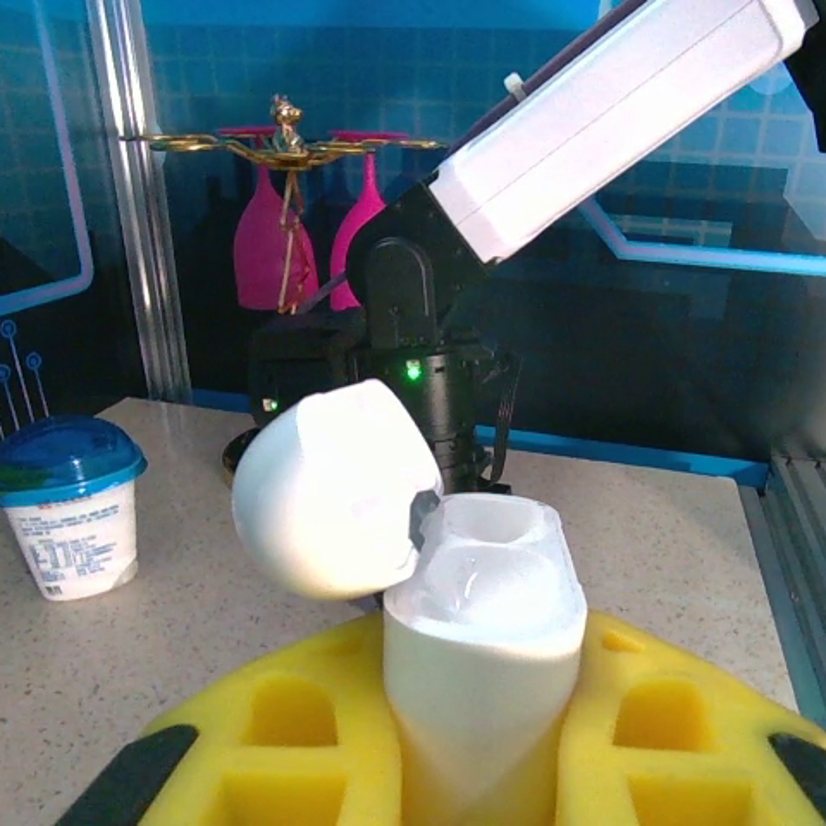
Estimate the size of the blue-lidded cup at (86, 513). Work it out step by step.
Physical span ~ 12.8 cm
Edges: (29, 425), (128, 578)
Span in pixels = sqrt((128 - 29)**2 + (578 - 425)**2) = 182 px
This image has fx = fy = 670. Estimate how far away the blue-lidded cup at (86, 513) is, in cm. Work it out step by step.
Distance = focal length * physical span / span in pixels = 670 * 12.8 / 182 = 47.1 cm
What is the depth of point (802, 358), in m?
0.680
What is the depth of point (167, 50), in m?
0.705
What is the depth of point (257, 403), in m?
0.387
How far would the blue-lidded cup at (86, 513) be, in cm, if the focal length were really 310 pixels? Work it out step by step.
Distance = focal length * physical span / span in pixels = 310 * 12.8 / 182 = 21.8 cm
